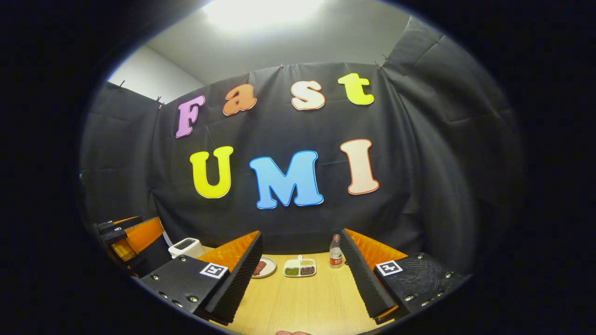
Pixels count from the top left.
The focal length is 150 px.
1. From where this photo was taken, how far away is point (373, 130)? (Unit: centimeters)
73.6 centimetres
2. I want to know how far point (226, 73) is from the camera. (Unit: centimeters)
168.7 centimetres
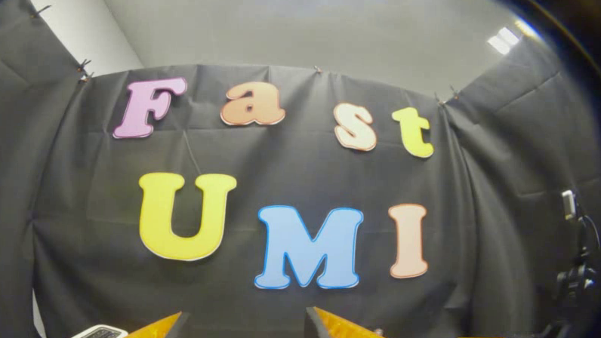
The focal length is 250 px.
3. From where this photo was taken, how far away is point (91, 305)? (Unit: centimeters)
51.1 centimetres
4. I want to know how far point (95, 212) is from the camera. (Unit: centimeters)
65.3 centimetres
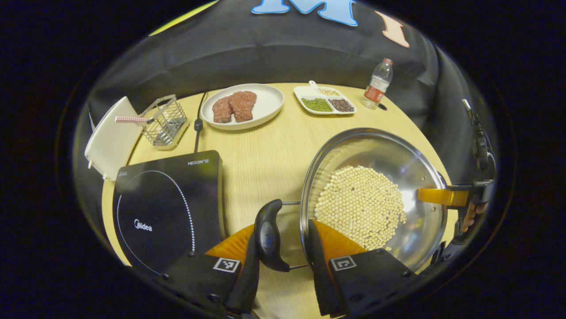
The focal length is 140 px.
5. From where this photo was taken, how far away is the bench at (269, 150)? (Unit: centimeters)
26.6 centimetres
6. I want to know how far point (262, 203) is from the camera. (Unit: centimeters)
20.6 centimetres
